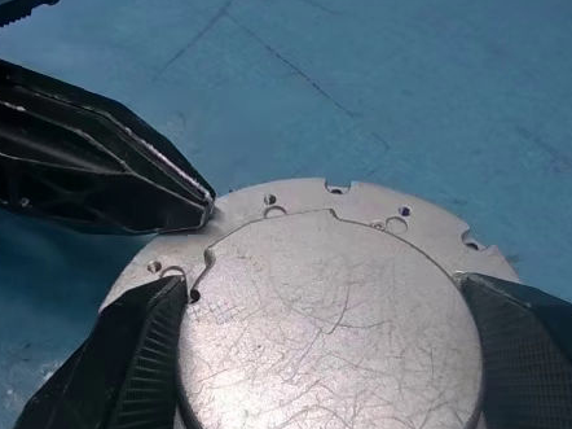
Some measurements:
How far is the motor housing located at (374, 201) from where the picture was taken? No need to be exact.
=> Roughly 123 millimeters
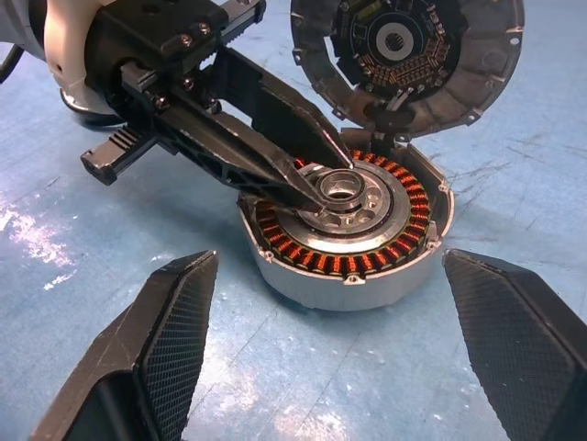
How far is the motor housing located at (353, 241) from where the picture was taken? No need to be exact.
=> Roughly 152 millimeters
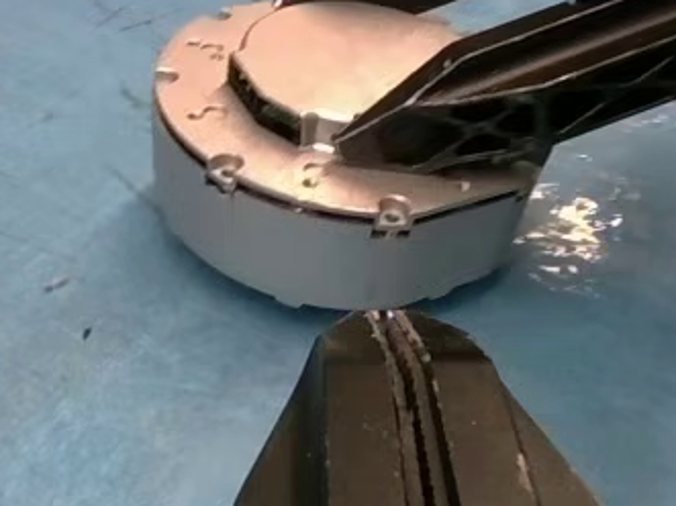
How far is the spot at pixel (123, 211) from where the picture was taken? No need to be exact.
=> Roughly 205 millimeters
